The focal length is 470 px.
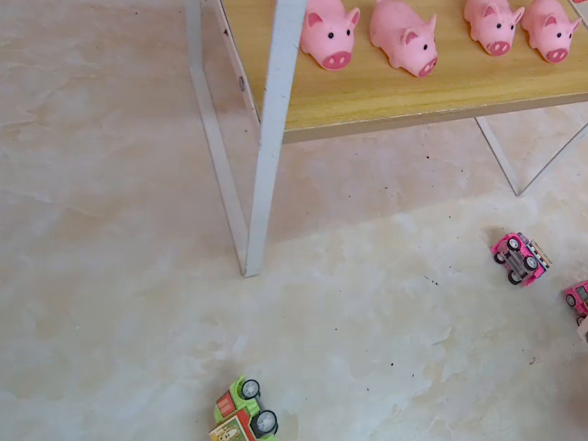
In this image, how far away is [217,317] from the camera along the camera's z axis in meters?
0.371

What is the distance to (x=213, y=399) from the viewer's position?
0.344 m

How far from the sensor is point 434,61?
27.7 centimetres

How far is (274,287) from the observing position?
38.5 cm

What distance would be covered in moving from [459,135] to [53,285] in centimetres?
37.2

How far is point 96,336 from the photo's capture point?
36.0 cm

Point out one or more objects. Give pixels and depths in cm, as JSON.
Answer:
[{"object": "yellow-green truck", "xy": [243, 431], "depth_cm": 31.0}]

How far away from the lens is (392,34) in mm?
273

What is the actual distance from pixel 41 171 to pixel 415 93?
287 mm

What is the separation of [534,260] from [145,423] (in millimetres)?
321

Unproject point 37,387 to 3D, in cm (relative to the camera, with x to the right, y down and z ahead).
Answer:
(-14.7, 9.5, 34.3)

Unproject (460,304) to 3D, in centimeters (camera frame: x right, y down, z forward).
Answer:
(14.7, 7.0, 39.1)

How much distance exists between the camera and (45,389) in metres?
0.343

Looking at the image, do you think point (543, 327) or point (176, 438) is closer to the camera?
point (176, 438)

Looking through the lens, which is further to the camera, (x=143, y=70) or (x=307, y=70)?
(x=143, y=70)

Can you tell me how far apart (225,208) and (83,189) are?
0.099 metres

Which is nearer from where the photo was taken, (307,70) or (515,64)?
(307,70)

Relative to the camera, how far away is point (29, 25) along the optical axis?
1.571ft
